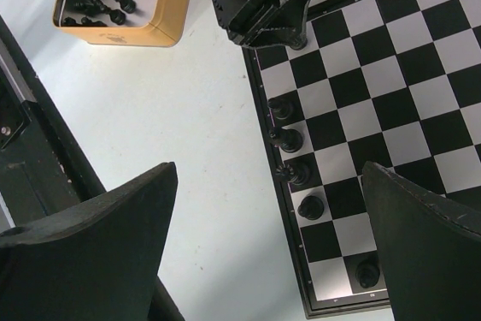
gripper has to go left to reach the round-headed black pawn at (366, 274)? no
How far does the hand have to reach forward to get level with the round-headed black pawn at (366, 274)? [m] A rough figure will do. 0.01 meters
